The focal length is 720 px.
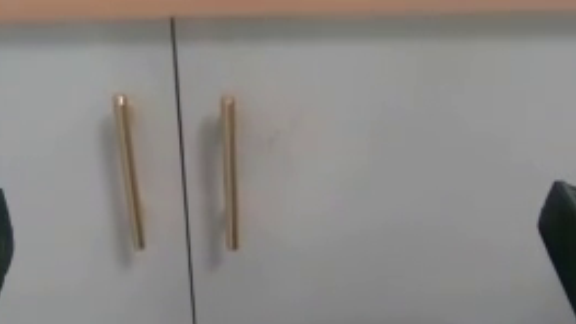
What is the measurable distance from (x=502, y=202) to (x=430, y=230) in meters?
0.067

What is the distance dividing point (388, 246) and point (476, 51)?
20.2cm

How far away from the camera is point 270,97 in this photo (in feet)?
1.860

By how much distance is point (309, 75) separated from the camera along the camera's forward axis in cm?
55.7

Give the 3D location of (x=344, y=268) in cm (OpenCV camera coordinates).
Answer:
(5.4, 10.2, 68.2)

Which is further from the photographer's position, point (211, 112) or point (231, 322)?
point (231, 322)

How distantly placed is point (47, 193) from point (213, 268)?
0.171 m

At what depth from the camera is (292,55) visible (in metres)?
0.546

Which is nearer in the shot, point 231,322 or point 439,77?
point 439,77

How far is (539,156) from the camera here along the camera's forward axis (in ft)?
2.031

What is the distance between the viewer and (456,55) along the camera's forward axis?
1.826 feet

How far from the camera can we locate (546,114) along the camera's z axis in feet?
1.951

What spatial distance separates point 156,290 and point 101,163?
158mm

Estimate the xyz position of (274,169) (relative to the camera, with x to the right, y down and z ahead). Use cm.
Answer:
(-1.2, 0.7, 60.7)

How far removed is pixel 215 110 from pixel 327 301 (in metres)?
0.246

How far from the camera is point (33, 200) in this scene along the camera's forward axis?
2.004 feet

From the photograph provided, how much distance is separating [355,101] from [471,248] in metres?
0.203

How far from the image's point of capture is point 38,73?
21.24 inches

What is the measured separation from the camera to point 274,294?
2.287ft

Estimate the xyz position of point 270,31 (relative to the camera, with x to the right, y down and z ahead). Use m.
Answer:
(-0.014, -0.094, 0.532)
